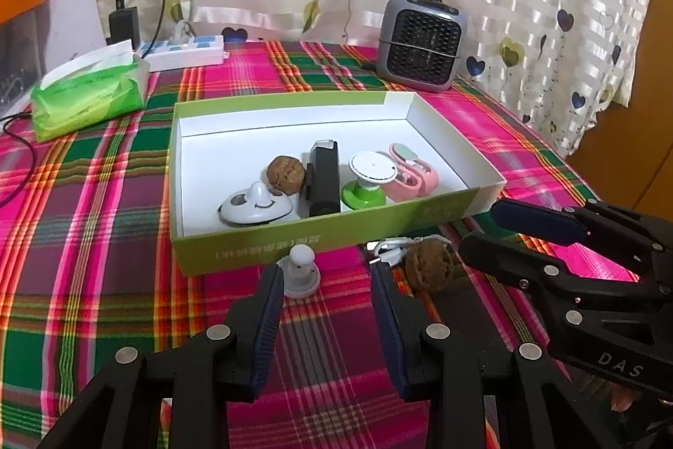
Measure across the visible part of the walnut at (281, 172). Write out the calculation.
Physical size: about 2.6 cm
Opposite edges: (267, 168), (303, 180)
Size in pixels = sqrt((303 - 267)^2 + (180 - 168)^2) = 38 px
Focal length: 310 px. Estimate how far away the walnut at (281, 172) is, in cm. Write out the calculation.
Distance from the camera = focal length * physical size / size in pixels = 310 * 2.6 / 38 = 21.2 cm
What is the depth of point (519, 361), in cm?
6.0
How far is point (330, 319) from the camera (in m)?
0.159
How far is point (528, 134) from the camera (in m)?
0.393
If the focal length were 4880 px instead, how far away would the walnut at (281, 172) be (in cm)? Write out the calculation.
Distance from the camera = focal length * physical size / size in pixels = 4880 * 2.6 / 38 = 333.9 cm
